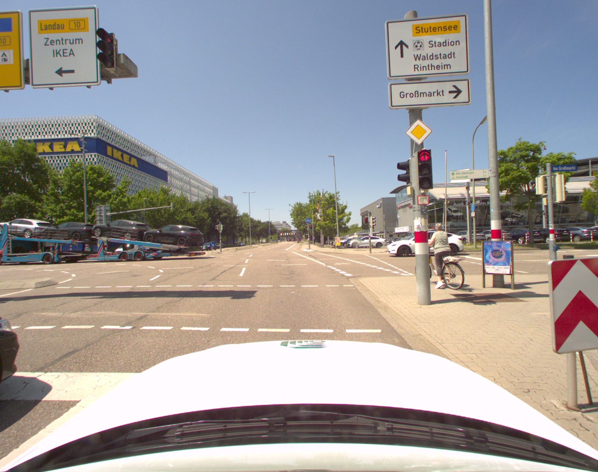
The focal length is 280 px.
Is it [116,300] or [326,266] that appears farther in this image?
[326,266]

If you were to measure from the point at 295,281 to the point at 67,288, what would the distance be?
7.33 meters

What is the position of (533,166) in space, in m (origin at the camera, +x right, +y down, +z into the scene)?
(16.20, -4.77, 19.15)

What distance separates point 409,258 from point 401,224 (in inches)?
1852

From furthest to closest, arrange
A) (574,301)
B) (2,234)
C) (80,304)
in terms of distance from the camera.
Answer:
1. (2,234)
2. (80,304)
3. (574,301)

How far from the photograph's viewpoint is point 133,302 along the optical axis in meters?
6.49

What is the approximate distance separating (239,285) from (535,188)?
9766mm

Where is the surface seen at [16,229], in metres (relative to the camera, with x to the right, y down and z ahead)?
(-24.81, -0.56, 24.47)

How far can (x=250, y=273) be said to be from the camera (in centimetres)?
1173

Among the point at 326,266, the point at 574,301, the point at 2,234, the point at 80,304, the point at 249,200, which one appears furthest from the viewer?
the point at 249,200

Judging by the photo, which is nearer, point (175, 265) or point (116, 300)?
point (116, 300)

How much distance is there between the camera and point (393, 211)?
245 feet

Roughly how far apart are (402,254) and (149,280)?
15.8 m

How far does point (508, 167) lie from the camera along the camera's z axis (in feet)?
63.5

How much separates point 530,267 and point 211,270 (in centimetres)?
1356

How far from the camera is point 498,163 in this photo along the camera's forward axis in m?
22.1

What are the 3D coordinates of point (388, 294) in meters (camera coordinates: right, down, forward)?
(2.25, 1.44, 6.93)

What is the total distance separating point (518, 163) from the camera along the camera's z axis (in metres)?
20.1

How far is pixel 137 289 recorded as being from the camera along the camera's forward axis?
8436 millimetres

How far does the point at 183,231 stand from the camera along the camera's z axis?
21.6 metres

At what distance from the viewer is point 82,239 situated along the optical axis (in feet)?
76.8

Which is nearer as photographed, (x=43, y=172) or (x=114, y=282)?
(x=114, y=282)

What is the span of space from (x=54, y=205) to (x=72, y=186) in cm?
386
